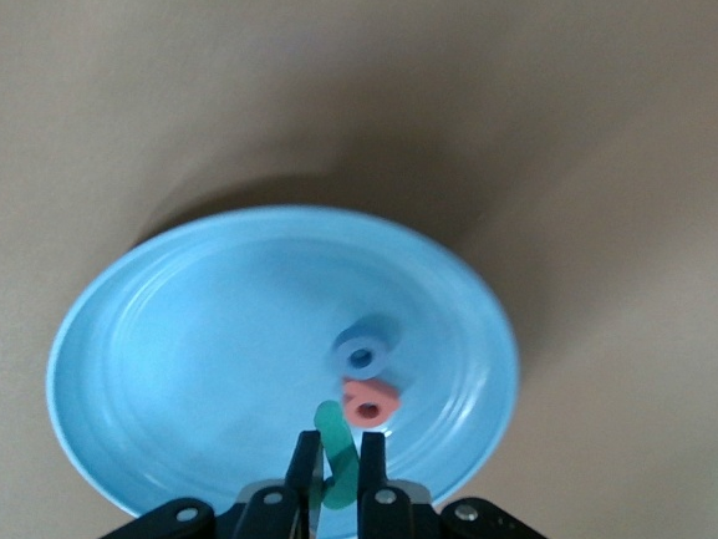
Input: Where along the depth axis is point (x=181, y=29), counting from the camera? Use millimeters.
Output: about 155 mm
Input: Depth reading at the blue plate seen at (x=157, y=347)? Use millimeters. Write missing for anything that's not in the picture.
Output: about 208 mm
